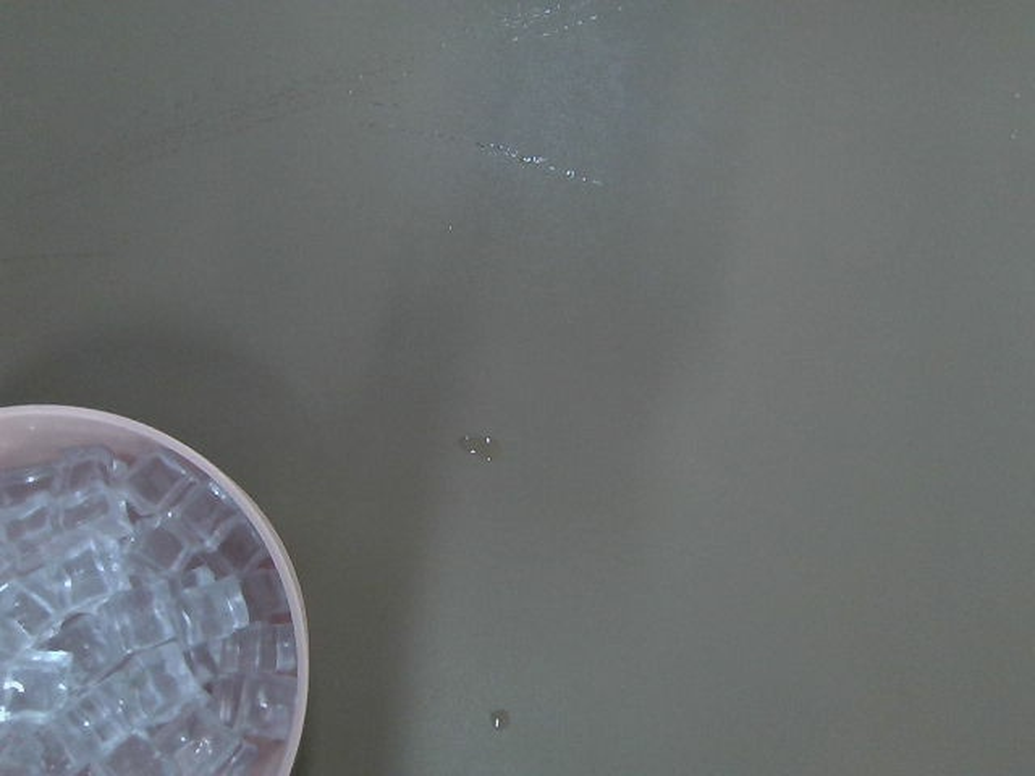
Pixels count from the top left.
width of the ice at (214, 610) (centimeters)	2.6
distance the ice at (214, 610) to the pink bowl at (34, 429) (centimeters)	10.2
